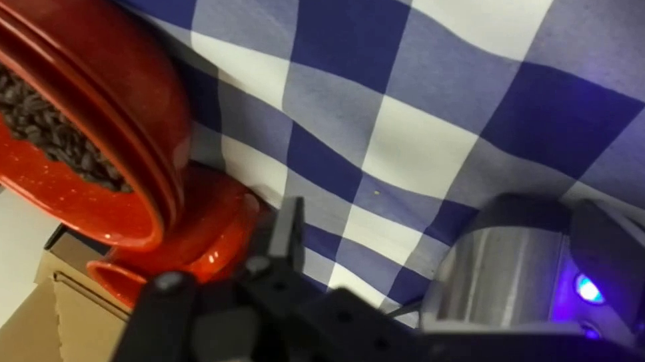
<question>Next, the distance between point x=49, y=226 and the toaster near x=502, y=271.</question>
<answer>~97.3 centimeters</answer>
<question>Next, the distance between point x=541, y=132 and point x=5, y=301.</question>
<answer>~100.5 centimeters</answer>
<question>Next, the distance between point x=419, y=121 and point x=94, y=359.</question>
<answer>~67.5 centimeters</answer>
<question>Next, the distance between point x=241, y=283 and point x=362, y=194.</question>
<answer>~14.7 centimeters</answer>
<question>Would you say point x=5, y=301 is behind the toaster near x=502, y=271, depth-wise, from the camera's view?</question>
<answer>Yes.</answer>
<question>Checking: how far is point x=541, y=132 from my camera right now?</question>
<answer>17.1 centimeters or so.</answer>
